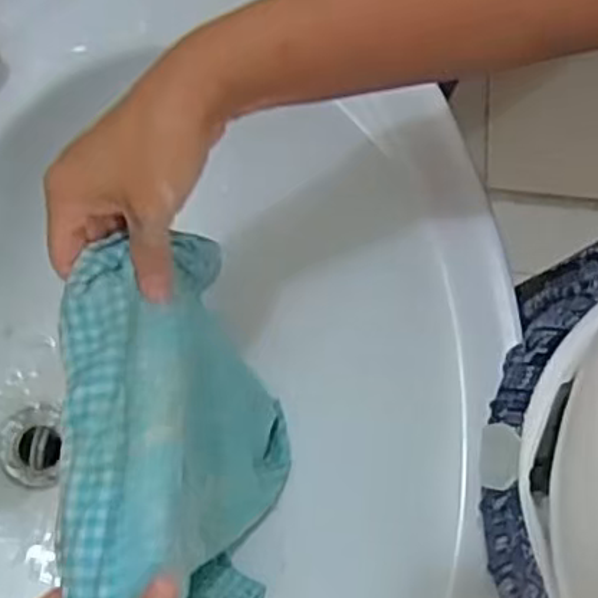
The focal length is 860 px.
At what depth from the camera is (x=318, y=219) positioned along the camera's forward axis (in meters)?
0.621

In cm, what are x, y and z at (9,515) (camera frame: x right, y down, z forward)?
(-21.3, 15.9, 61.1)

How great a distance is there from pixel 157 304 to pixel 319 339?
0.649 ft

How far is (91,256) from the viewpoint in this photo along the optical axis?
446 millimetres

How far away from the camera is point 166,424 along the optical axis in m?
0.441

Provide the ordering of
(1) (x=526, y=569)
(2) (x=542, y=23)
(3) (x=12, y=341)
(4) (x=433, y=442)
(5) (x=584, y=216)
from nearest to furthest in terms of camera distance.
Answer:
(2) (x=542, y=23) → (1) (x=526, y=569) → (4) (x=433, y=442) → (3) (x=12, y=341) → (5) (x=584, y=216)

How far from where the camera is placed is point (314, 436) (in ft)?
2.046

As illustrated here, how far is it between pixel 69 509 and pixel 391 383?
0.275 m

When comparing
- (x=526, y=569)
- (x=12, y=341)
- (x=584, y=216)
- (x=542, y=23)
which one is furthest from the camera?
(x=584, y=216)

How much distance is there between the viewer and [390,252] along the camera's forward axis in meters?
0.604

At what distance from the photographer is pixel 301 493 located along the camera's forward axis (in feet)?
2.019

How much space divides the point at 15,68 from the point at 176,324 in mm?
252

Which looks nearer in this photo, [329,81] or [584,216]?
[329,81]

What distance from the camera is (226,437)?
0.593 m

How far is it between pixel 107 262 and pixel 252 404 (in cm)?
19.3

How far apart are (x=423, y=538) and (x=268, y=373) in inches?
6.62

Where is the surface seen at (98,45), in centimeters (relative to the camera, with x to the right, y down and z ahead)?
(-14.2, -17.8, 61.1)

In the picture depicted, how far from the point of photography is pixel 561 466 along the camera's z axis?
0.382 metres

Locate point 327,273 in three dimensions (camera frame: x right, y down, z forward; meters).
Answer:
(0.020, -0.017, 0.626)

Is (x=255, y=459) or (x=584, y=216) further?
(x=584, y=216)

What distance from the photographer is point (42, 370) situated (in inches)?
25.96

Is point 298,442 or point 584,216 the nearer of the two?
point 298,442
